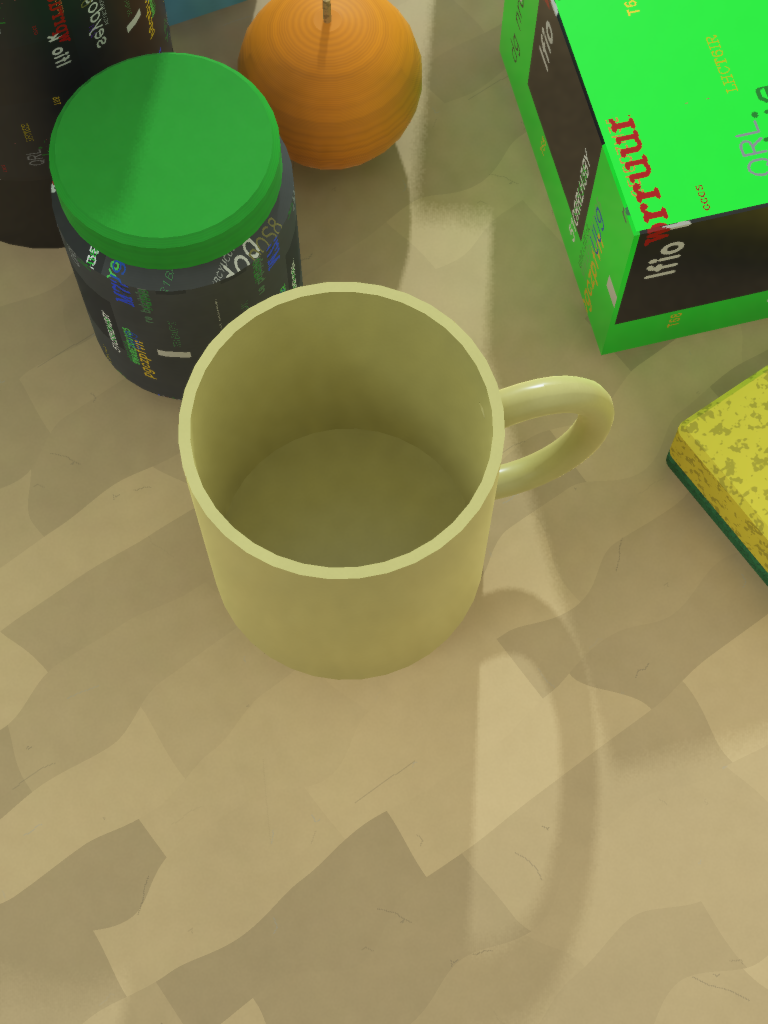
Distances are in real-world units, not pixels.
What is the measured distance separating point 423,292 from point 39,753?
18.9cm

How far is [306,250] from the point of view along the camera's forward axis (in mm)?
534

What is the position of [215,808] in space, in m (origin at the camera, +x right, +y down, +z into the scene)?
(-0.048, 0.085, 0.466)

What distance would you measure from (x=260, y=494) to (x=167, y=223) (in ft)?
0.332

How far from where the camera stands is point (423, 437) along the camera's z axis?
49.3 cm

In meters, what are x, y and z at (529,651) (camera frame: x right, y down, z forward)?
(0.043, 0.041, 0.484)

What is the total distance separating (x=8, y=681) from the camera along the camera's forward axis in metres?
0.480

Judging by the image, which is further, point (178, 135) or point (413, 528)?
point (413, 528)

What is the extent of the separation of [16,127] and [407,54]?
0.408 feet

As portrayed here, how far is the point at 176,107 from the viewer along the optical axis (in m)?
0.441

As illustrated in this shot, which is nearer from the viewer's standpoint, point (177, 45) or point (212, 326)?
point (212, 326)

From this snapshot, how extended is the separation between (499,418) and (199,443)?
80 millimetres

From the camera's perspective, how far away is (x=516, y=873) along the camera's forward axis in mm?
460

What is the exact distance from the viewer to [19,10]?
427 millimetres

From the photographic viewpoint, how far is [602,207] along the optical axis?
1.565ft

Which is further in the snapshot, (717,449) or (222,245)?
(717,449)

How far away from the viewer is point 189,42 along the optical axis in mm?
564
